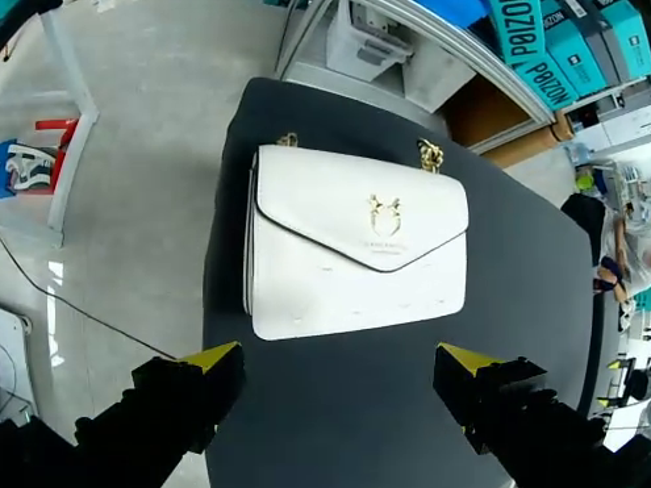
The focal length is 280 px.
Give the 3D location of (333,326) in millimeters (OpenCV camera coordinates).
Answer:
(5, 59, 192)

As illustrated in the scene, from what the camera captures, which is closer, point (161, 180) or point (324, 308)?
point (324, 308)

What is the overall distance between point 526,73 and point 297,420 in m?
1.097

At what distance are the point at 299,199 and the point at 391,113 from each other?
0.226 metres

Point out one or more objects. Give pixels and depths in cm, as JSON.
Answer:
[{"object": "bag", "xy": [359, 263], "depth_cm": 19.7}]

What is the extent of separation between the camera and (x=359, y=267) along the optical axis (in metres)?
0.198

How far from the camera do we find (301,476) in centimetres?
21.4

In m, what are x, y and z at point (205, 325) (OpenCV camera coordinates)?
(-0.101, 0.068, 0.212)

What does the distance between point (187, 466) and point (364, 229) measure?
1142 millimetres

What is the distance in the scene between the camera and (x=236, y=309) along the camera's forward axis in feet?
0.729

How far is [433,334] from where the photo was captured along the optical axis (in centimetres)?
30.2

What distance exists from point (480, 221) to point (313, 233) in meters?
0.304

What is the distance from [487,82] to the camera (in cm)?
108.6

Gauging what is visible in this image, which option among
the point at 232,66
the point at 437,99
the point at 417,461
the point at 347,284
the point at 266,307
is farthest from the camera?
the point at 437,99

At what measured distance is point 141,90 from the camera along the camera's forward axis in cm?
79.5

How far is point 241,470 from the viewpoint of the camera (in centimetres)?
19.3

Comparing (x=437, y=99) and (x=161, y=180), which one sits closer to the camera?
(x=161, y=180)

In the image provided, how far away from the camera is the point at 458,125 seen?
1301mm
